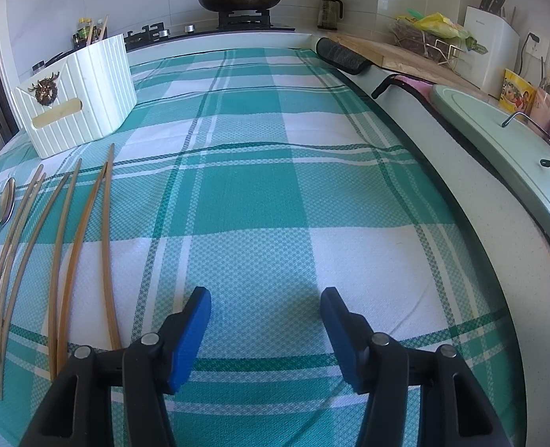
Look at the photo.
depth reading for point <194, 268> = 13.4 cm
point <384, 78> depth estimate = 23.6 cm
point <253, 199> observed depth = 16.9 cm
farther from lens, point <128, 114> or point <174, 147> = Point <128, 114>
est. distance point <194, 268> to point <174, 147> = 13.9 cm
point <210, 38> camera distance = 50.1 cm
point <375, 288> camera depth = 12.6 cm
